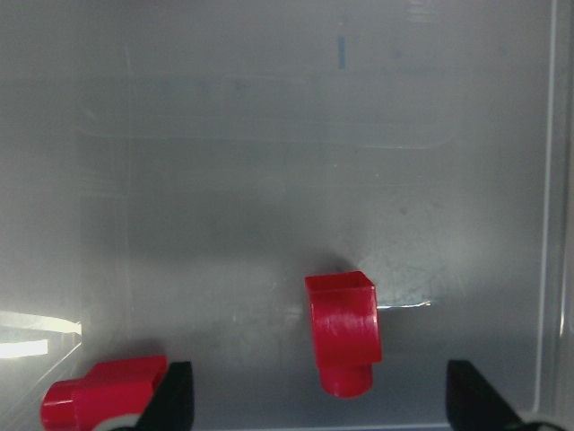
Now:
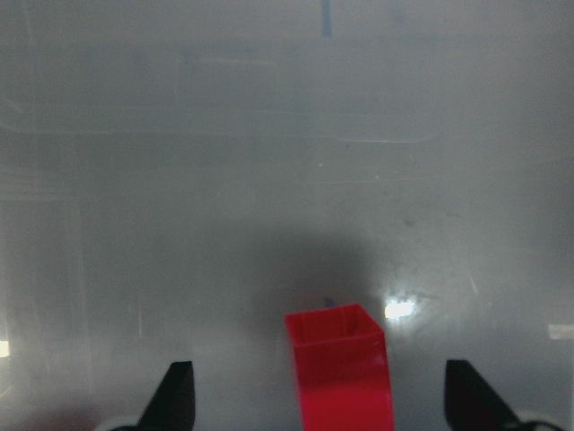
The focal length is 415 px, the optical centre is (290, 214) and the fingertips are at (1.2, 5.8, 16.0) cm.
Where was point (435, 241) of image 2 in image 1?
[423, 226]
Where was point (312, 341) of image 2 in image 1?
[323, 290]
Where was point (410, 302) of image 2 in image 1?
[401, 271]
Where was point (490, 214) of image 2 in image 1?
[468, 206]
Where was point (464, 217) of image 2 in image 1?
[446, 208]
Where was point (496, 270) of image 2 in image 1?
[472, 250]
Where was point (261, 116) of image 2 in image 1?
[289, 127]
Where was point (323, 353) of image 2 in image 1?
[329, 298]
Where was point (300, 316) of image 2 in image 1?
[316, 278]
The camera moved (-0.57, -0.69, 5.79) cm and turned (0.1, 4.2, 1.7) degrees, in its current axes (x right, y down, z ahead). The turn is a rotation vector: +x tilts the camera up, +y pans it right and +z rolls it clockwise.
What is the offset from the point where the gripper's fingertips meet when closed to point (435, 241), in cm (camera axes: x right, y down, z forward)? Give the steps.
In image 1: (423, 226)
Lens distortion: small
Corrected for the turn = (423, 226) rotated by (-0.1, -4.2, -1.7) degrees = (390, 223)
Shift in x = 390 − 435 = -45 px
Pixels from centre = 390 − 290 = 100 px
Depth = (focal length × move right − pixels from centre × move ahead) ÷ shift = (415 × (-0.57) − 100 × 5.79) ÷ (-45) = (-236.55 − 579) ÷ (-45) = -815.55 ÷ (-45) = 18.1 cm
Right of the camera = (x − centre x) × depth ÷ focal length = (435 − 290) × 18.1 ÷ 415 = 6.3 cm
Down from the camera = (y − centre y) × depth ÷ focal length = (241 − 214) × 18.1 ÷ 415 = 1.2 cm
From the fingertips = (right, down, depth) − fingertips = (6.3, 1.2, 18.1) − (1.2, 5.8, 16.0) = (5.1, -4.6, 2.1) cm
Is that point where the fingertips would close? no
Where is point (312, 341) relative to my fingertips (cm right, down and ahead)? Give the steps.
In image 1: (323, 290)
Lens distortion: small
Corrected for the turn = (323, 290) rotated by (-0.1, -4.2, -1.7) degrees = (295, 290)
Shift in y = 290 − 341 = -51 px
Pixels from centre = 290 − 214 = 76 px
Depth = (focal length × move down − pixels from centre × move ahead) ÷ shift = (415 × (-0.69) − 76 × 5.79) ÷ (-51) = (-286.35 − 440.04) ÷ (-51) = -726.39 ÷ (-51) = 14.2 cm
Right of the camera = (x − centre x) × depth ÷ focal length = (312 − 290) × 14.2 ÷ 415 = 0.8 cm
Down from the camera = (y − centre y) × depth ÷ focal length = (341 − 214) × 14.2 ÷ 415 = 4.3 cm
From the fingertips = (right, down, depth) − fingertips = (0.8, 4.3, 14.2) − (1.2, 5.8, 16.0) = (-0.4, -1.5, -1.8) cm
Is that point where the fingertips would close? maybe
